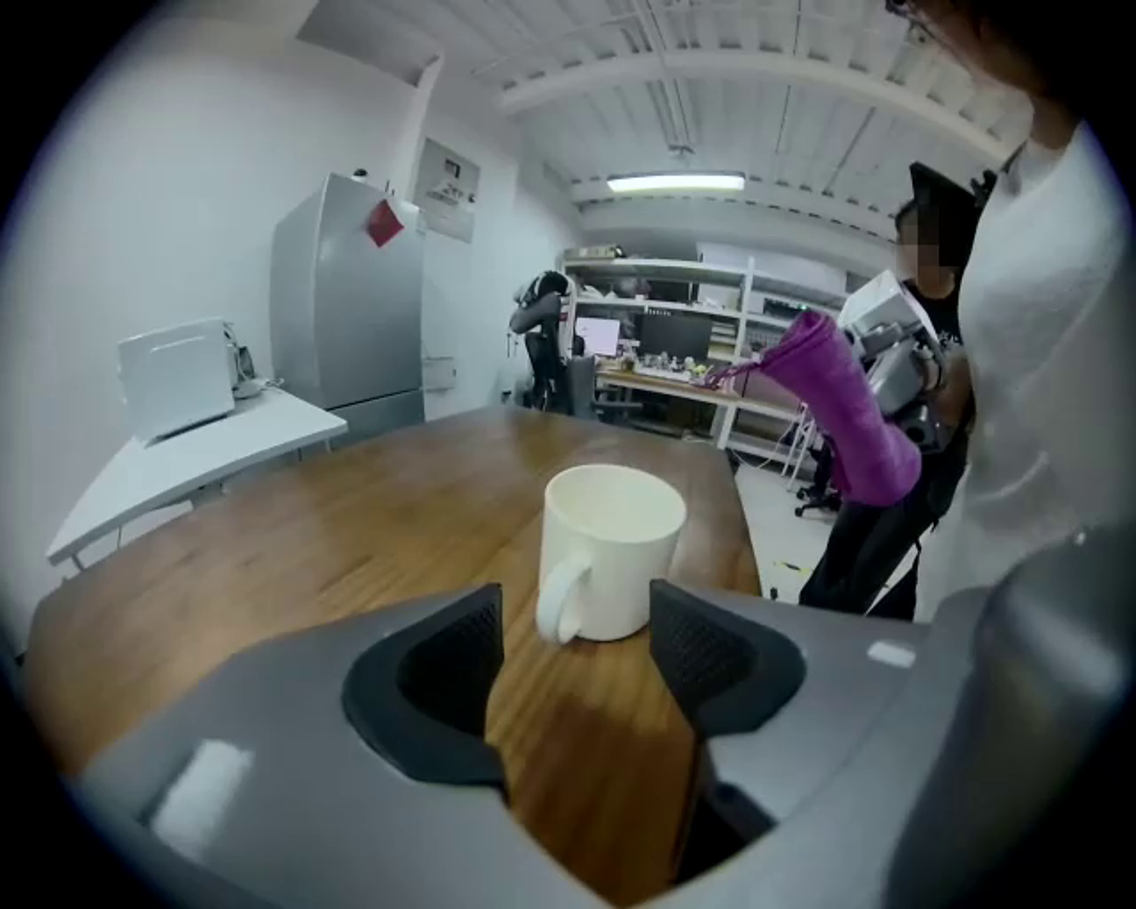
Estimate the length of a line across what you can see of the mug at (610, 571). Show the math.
Real size ≈ 12.1 cm
Endpoints: (606, 641), (617, 465)
Size in the image = √((617 − 606)² + (641 − 465)²) = 176 px
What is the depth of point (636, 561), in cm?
12.9
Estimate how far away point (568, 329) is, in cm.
131.9
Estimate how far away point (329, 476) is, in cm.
29.9
